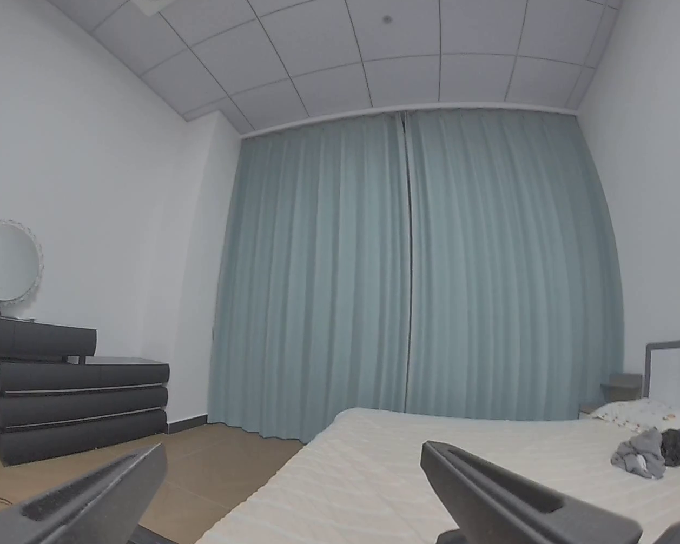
Could you estimate how far the spot at pixel x=217, y=516 is from the camera in m?
0.81
From the camera's point of view, is the spot at pixel x=143, y=256 or the spot at pixel x=113, y=206 farther away?
spot at pixel x=143, y=256
the depth at the spot at pixel x=117, y=334 in m?
1.64
How far is the spot at pixel x=385, y=407 from where the picture was taken in m?
1.80
How much is the distance from the spot at pixel x=271, y=314 to the spot at pixel x=380, y=400 in m?
1.06
The spot at pixel x=271, y=314 or the spot at pixel x=380, y=400: which one is nearer the camera?
spot at pixel x=380, y=400
Find the distance between the spot at pixel x=217, y=516 and the spot at pixel x=117, y=334. Use m.
1.53
